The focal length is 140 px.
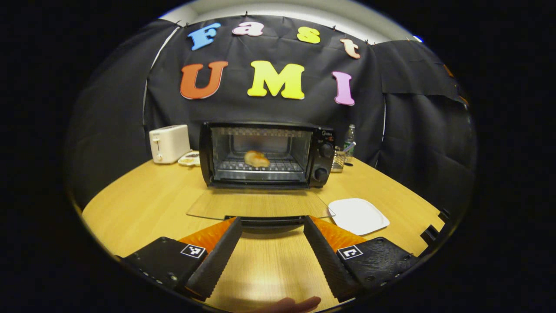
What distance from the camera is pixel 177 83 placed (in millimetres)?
587

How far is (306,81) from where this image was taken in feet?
2.386

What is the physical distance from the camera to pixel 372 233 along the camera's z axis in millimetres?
200

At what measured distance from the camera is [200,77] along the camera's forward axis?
24.20 inches

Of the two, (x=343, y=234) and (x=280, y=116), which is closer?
(x=343, y=234)

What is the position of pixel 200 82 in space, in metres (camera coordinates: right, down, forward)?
(-0.461, -0.533, 0.627)

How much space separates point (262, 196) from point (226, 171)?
0.128 meters

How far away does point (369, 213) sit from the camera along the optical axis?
0.260m

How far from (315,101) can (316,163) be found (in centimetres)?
61.2

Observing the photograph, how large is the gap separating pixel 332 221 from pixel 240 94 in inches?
31.26

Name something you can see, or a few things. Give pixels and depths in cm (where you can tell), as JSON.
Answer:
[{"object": "white plate", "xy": [358, 215], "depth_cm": 26.1}, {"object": "white toaster", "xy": [168, 142], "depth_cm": 43.6}, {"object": "small dish", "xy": [189, 159], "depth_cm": 50.4}, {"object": "bottle", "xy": [350, 135], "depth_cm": 62.9}, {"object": "black electric oven", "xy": [265, 152]}, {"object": "glass jar", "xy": [338, 159]}]

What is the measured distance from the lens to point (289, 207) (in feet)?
1.021

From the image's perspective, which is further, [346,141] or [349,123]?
[349,123]

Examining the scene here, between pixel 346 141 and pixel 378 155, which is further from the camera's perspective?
pixel 378 155

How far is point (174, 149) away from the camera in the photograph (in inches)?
18.71

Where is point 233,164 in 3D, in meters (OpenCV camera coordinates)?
(-0.132, 0.019, 0.407)

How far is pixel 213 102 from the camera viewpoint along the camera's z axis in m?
0.681

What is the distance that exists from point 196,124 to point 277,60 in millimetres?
678
